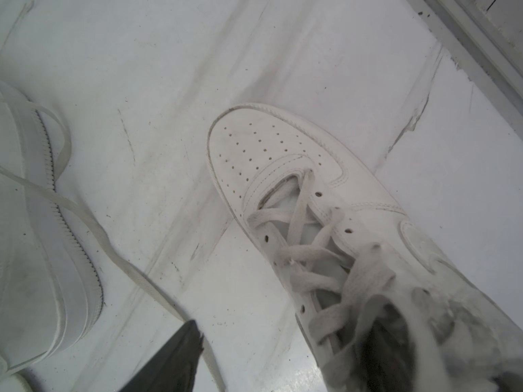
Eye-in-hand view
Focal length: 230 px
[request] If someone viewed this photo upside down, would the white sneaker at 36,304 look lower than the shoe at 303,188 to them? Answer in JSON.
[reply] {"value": "no"}
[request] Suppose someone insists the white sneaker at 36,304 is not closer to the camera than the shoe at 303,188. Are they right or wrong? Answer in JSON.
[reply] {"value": "right"}
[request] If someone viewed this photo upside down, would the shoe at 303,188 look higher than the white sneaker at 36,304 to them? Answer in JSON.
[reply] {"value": "no"}
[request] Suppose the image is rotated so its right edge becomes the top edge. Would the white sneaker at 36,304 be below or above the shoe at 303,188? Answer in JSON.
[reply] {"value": "below"}
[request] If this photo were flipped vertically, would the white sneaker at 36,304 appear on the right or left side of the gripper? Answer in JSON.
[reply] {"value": "left"}
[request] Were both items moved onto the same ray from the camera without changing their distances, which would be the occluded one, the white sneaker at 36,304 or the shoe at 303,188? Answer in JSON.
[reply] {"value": "the white sneaker"}
